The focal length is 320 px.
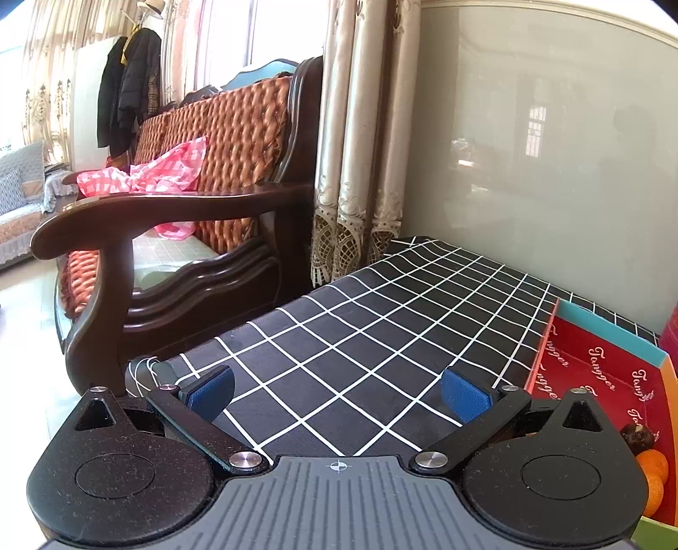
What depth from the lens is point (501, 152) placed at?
474 millimetres

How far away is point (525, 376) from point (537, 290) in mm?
240

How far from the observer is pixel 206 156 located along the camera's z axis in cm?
84.1

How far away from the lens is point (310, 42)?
763 mm

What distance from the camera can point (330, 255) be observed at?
0.617m

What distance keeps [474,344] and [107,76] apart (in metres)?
2.321

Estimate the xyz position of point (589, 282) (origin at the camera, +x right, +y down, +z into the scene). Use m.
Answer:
(0.437, -0.018, 0.421)

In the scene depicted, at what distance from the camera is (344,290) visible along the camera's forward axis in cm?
37.5

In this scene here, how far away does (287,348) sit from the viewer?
0.273m

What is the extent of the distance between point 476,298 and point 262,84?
71.6cm

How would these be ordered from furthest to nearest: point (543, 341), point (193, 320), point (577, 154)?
point (193, 320) > point (577, 154) > point (543, 341)

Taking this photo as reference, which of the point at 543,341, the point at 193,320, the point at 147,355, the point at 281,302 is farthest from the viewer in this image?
the point at 281,302

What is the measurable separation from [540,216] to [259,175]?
1.915ft

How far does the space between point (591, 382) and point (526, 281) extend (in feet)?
0.812

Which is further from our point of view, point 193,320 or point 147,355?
point 193,320

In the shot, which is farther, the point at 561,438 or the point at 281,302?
the point at 281,302

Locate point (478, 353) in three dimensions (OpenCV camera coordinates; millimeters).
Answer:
(137, 60, 283)

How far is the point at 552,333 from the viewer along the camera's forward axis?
28.9 cm

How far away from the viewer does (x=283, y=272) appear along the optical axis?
2.319ft

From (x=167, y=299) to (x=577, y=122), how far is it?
0.807 m

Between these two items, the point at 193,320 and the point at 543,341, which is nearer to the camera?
the point at 543,341

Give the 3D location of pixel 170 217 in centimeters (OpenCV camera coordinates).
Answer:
(-26.9, -12.1, 44.9)

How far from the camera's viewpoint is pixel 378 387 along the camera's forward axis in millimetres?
239
